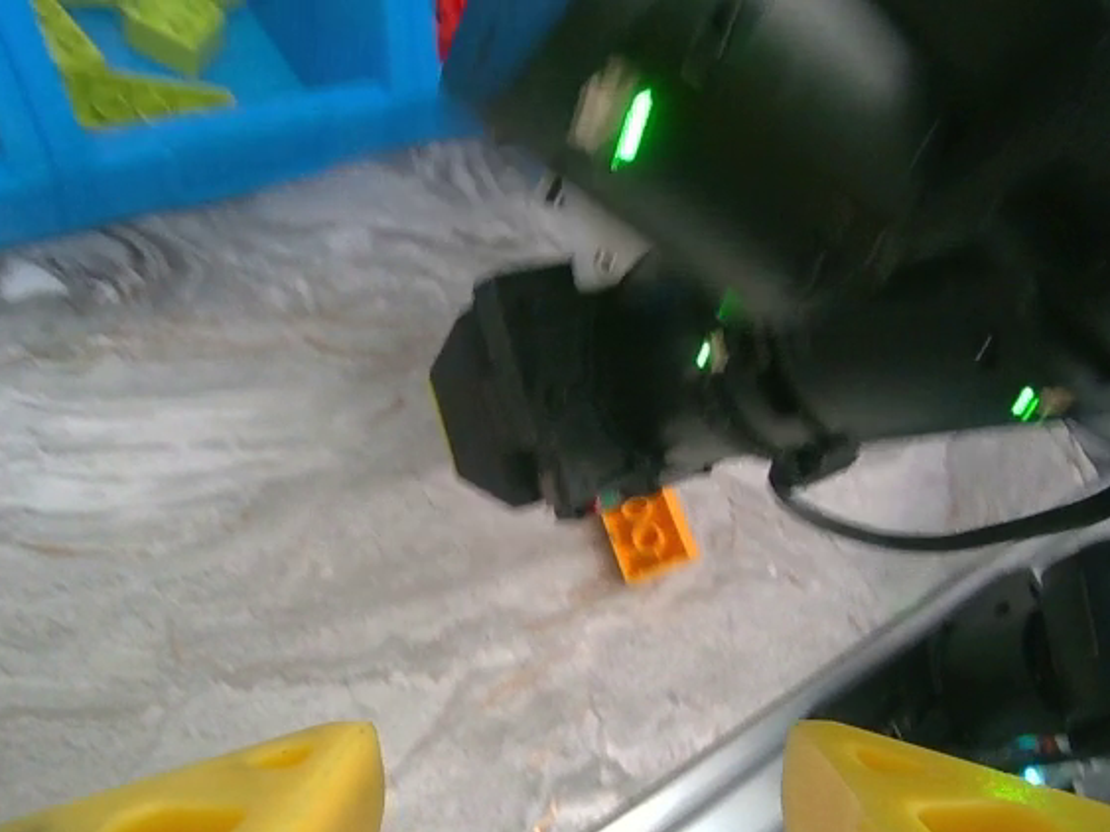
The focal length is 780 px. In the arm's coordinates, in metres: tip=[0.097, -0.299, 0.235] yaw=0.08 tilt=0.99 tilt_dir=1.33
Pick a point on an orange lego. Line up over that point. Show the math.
Orange lego: at (651, 541)
Going straight down, the gripper lands at: (317, 827)
Error right in the picture ~ 0.128 m
Error up in the picture ~ 0.121 m
Picture right, in the arm's axes = (cos(yaw), sin(yaw)) = (cos(0.08), sin(0.08)) = (0.997, 0.080)
Picture up, in the arm's axes = (-sin(yaw), cos(yaw)) = (-0.080, 0.997)
Move = error right * picture right + error up * picture up = 0.128 * (0.997, 0.080) + 0.121 * (-0.080, 0.997) = (0.118, 0.131) m
Target = tip + move = (0.097, -0.299) + (0.118, 0.131) = (0.215, -0.168) m
Distance to move = sqrt(0.118**2 + 0.131**2) = 0.176 m
Lined up to begin with (within 0.02 m)? 0.176 >= 0.02, so no
